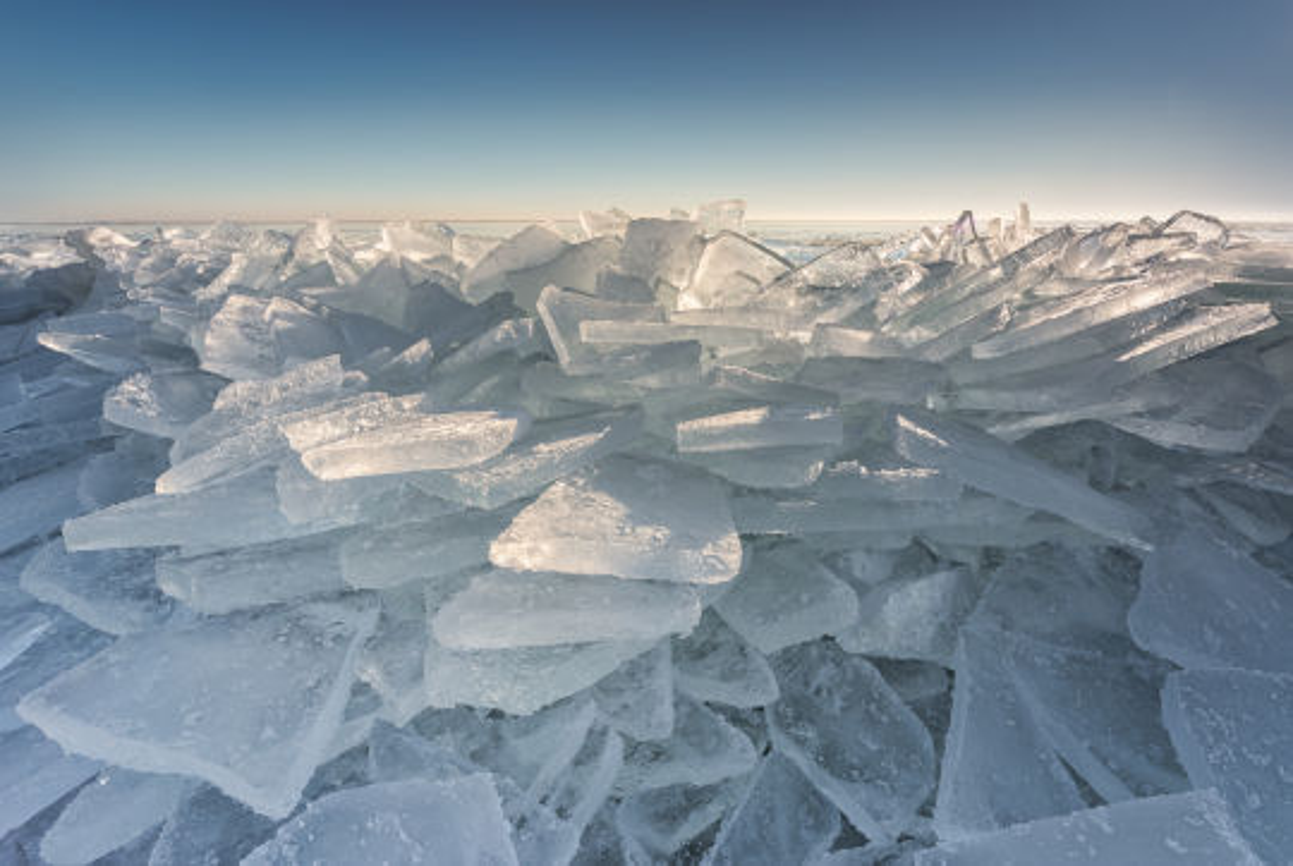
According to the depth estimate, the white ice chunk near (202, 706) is 131 cm from the camera.
